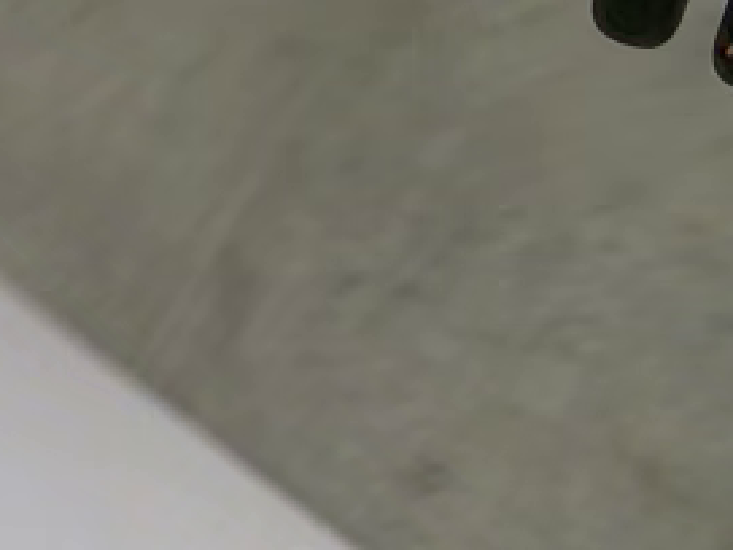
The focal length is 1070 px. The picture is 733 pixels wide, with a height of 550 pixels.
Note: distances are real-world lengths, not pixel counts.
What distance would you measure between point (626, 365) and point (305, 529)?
23.3cm

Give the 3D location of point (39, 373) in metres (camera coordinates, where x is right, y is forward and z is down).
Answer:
(-0.213, 0.679, 0.064)

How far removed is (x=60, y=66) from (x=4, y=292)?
0.554 ft

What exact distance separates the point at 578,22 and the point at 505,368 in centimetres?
21.7

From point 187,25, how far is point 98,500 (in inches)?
13.07

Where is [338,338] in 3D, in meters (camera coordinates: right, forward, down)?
(-0.020, 0.713, 0.043)

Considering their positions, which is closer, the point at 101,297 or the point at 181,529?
the point at 181,529

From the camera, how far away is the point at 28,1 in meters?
0.762

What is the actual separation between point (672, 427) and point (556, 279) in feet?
0.377

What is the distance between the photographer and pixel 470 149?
0.681 m

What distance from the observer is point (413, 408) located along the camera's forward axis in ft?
2.302

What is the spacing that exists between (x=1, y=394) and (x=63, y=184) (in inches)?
7.72

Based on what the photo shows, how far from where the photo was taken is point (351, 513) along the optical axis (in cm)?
71.7

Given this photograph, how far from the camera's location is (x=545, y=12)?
0.663 metres

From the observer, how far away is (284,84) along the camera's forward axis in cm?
71.3

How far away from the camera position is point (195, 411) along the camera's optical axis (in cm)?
74.5

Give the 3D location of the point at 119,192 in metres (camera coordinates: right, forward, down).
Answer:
(-0.176, 0.752, -0.058)

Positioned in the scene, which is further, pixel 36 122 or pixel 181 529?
pixel 36 122

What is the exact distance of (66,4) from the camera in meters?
0.754

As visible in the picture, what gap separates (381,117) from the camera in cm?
69.6
